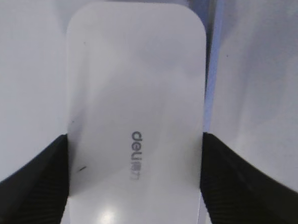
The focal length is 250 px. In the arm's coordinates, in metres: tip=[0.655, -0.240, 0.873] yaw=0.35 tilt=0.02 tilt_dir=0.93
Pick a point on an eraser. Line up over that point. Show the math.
Eraser: pixel (136, 112)
Going straight down, the gripper lands at: (134, 149)
Offset right in the picture ≈ 0.000 m
Offset up in the picture ≈ 0.023 m
Picture right, in the arm's axes = (cos(yaw), sin(yaw)) = (cos(0.35), sin(0.35)) = (0.939, 0.343)
Picture up, in the arm's axes = (-sin(yaw), cos(yaw)) = (-0.343, 0.939)
Move = offset right · picture right + offset up · picture up = 0.000 · (0.939, 0.343) + 0.023 · (-0.343, 0.939) = (-0.008, 0.022) m
Goal = tip + move = (0.655, -0.240) + (-0.008, 0.022) = (0.647, -0.218) m
Length of the move = √((-0.008)² + 0.022²) = 0.023 m
Lined up already (within 0.02 m)? 0.023 ≥ 0.02, so no
